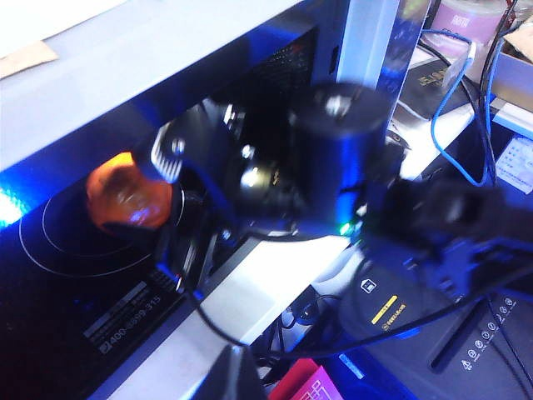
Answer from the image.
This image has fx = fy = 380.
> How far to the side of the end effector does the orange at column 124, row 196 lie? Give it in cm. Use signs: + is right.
-10.1
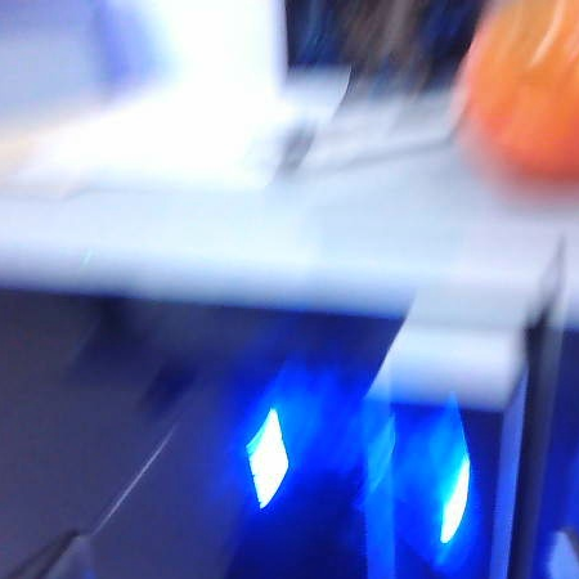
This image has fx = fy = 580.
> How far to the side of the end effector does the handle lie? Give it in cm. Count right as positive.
2.8
